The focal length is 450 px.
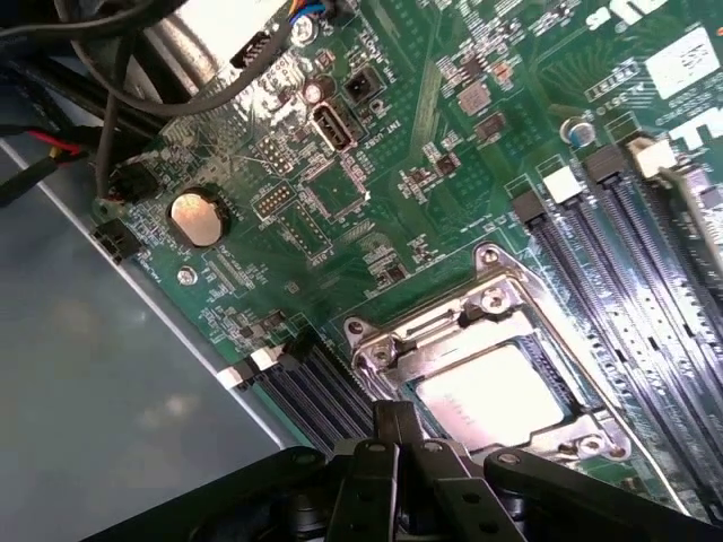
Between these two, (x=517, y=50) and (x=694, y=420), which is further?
(x=694, y=420)

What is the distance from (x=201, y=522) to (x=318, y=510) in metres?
0.028

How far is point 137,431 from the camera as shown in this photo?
6.05 inches

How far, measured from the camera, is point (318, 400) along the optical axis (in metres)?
0.185

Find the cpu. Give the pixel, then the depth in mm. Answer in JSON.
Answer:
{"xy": [491, 395], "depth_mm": 160}

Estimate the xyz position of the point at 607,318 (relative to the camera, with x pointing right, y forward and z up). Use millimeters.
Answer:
(80, 143, -14)

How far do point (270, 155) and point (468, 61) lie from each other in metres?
0.068

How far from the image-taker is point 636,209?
12.4 centimetres

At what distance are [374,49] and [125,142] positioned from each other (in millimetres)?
93

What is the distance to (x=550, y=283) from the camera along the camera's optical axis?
14.4 centimetres

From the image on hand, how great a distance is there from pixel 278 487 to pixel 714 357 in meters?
0.140

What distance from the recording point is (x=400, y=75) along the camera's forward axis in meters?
0.127

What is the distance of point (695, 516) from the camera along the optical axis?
0.173m

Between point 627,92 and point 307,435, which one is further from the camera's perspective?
point 307,435

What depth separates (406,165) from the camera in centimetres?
13.8

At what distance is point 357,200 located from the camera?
0.147 m

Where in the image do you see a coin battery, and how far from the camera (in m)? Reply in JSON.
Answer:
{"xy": [198, 217], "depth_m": 0.158}

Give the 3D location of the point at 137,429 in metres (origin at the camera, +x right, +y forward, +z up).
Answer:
(-0.078, 0.154, -0.054)

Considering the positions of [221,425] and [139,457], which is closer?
[139,457]
